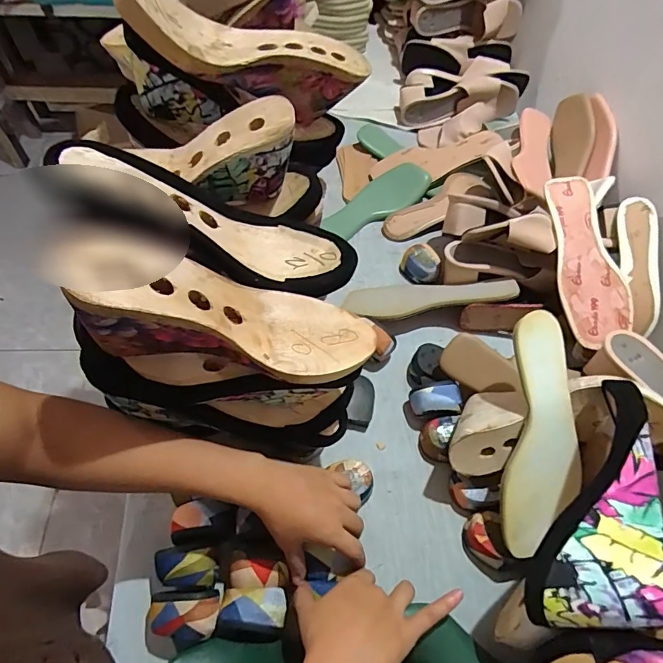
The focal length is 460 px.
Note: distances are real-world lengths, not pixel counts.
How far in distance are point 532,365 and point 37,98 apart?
2022 mm

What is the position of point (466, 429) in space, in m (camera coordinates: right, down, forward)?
(0.142, 0.103, 0.480)

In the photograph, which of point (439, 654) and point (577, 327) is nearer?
point (439, 654)

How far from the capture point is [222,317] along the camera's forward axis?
1.124ft

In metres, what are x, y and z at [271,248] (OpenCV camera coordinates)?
(-0.056, -0.077, 0.424)

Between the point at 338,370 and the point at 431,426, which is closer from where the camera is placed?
the point at 338,370

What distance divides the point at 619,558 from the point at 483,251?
17.24 inches

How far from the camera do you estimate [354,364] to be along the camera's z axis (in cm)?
37.4

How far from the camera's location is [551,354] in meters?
0.472

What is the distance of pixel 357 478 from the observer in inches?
20.03

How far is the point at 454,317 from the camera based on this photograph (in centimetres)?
64.4

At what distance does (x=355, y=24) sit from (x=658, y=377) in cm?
90.8

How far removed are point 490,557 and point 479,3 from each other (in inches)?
38.53

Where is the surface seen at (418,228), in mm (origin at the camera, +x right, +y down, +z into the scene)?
(143, -170, 752)

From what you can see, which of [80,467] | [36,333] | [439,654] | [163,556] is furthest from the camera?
[36,333]

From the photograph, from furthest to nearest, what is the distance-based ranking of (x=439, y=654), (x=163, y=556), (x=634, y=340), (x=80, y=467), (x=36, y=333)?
1. (x=36, y=333)
2. (x=634, y=340)
3. (x=163, y=556)
4. (x=439, y=654)
5. (x=80, y=467)

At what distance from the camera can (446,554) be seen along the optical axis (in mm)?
504

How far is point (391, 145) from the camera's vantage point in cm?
89.7

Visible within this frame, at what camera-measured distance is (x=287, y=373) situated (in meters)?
0.360

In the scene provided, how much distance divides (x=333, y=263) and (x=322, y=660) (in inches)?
12.34

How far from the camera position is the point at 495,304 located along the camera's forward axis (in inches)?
24.58

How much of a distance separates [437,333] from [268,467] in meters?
0.346

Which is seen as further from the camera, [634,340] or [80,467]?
[634,340]
